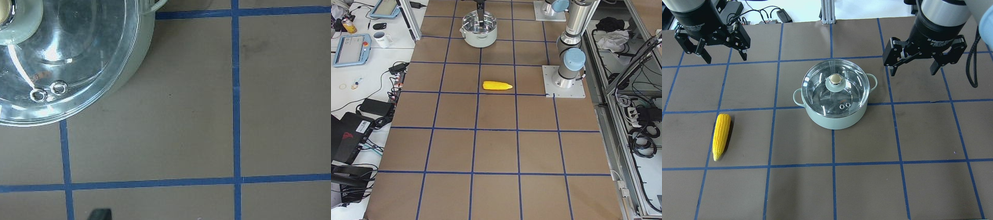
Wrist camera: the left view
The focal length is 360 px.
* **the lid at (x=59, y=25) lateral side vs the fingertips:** Left
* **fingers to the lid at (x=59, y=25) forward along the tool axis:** 22.5 centimetres
